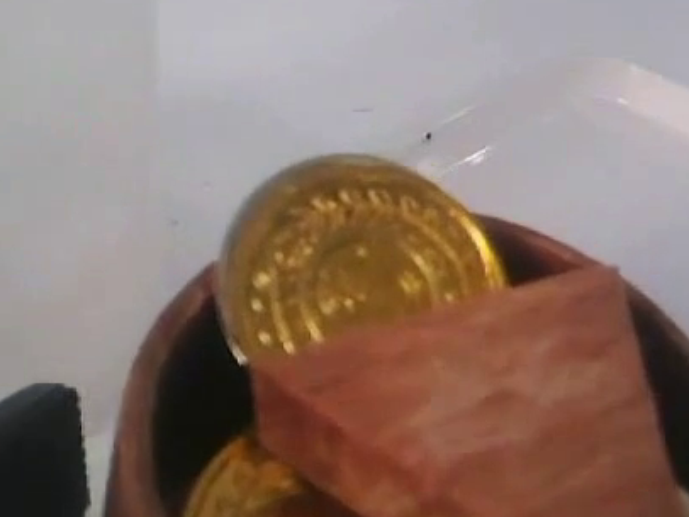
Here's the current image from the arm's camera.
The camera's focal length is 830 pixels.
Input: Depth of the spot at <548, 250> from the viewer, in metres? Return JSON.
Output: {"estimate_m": 0.108}
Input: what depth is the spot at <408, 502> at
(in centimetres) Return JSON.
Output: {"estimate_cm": 7.7}
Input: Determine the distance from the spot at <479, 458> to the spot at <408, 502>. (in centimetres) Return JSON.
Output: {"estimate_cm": 0.8}
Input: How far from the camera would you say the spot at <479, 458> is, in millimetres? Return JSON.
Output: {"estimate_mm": 76}
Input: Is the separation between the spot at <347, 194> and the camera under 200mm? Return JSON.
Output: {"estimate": true}
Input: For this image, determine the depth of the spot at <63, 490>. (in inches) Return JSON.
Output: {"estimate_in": 4.6}
